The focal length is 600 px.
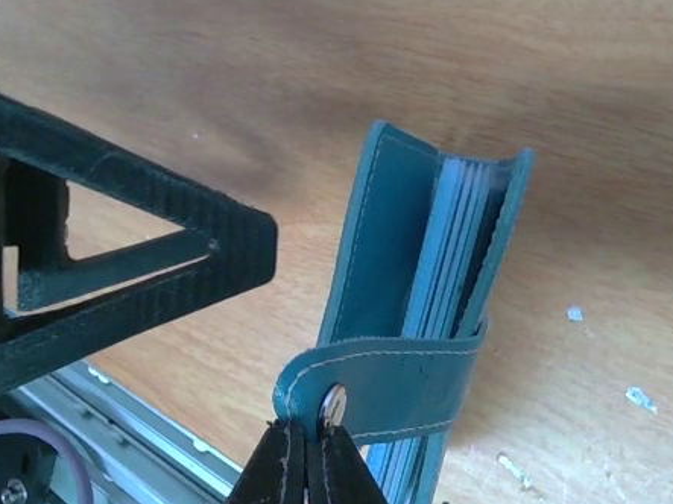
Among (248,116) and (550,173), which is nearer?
(550,173)

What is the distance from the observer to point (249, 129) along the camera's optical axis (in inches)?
9.53

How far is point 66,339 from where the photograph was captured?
4.61 inches

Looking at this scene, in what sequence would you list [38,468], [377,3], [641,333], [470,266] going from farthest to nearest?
1. [38,468]
2. [377,3]
3. [641,333]
4. [470,266]

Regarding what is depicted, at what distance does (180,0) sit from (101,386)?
7.73 inches

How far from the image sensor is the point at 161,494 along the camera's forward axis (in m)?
0.27

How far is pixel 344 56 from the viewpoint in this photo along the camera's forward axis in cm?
22.2

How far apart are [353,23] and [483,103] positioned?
0.06 m

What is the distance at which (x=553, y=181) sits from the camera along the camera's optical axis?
0.19 meters

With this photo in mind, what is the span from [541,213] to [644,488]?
8.7cm

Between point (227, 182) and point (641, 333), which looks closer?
point (641, 333)

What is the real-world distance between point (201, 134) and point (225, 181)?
0.03 m

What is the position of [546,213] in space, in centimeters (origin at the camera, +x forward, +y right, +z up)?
(19.1, 6.5, 1.2)

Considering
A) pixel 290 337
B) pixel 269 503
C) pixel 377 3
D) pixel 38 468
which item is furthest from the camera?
pixel 38 468

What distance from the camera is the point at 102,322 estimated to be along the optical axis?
0.12 m

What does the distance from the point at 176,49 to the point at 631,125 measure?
0.18m

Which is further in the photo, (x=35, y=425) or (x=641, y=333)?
(x=35, y=425)

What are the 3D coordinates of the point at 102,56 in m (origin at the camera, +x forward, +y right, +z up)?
(0.281, -0.113, 0.095)

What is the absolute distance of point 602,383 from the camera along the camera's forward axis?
7.28 inches

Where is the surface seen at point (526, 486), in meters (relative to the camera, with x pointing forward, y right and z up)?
(0.196, 0.061, -0.076)

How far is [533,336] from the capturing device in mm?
193

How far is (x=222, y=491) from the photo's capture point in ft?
0.88

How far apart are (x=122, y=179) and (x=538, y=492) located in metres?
0.16
